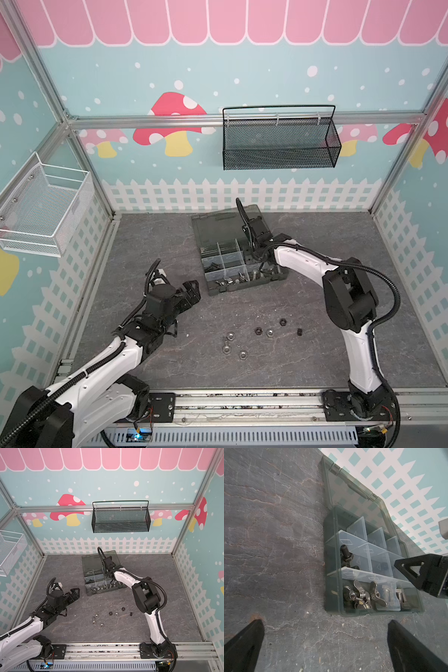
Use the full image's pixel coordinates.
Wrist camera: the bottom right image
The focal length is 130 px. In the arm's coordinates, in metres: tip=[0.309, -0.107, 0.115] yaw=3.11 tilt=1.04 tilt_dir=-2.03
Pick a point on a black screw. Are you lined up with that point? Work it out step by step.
Black screw: pixel (345, 554)
Spot straight below the gripper: (278, 624)
Offset right in the image ≈ 0.118 m
Offset up in the image ≈ 0.122 m
Image right, in the arm's axes = (cos(yaw), sin(yaw)) = (cos(3.11), sin(3.11)) = (-1.000, 0.032)
Image up, in the arm's axes = (-sin(yaw), cos(yaw)) = (-0.032, -1.000)
Move = offset right × image right + offset up × image up = 0.118 × (-1.000, 0.032) + 0.122 × (-0.032, -1.000) = (-0.122, -0.118) m
Target = tip + move = (0.309, -0.107) + (-0.122, -0.118) = (0.187, -0.225) m
Length of the move = √((-0.122)² + (-0.118)²) = 0.170 m
Lined up (within 0.02 m)? 0.170 ≥ 0.02, so no
